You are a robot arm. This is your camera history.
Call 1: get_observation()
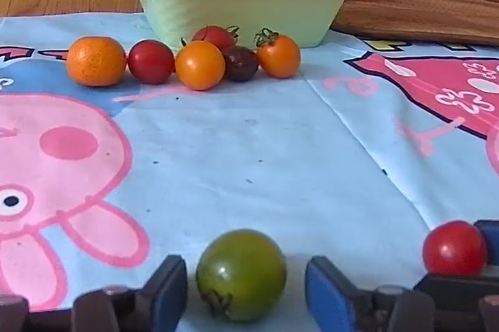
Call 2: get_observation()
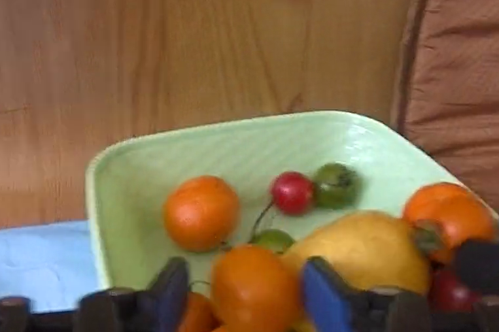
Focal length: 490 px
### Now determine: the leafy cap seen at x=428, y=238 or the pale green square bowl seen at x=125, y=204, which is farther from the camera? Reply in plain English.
That would be the pale green square bowl.

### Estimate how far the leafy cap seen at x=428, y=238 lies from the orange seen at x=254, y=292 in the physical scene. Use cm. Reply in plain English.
Roughly 7.2 cm.

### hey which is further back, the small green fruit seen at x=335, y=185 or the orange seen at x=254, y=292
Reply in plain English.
That's the small green fruit.

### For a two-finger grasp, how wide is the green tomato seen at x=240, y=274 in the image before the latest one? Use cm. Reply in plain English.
My estimate is 2.8 cm.

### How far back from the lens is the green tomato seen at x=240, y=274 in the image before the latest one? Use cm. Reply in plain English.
Close to 14.2 cm.

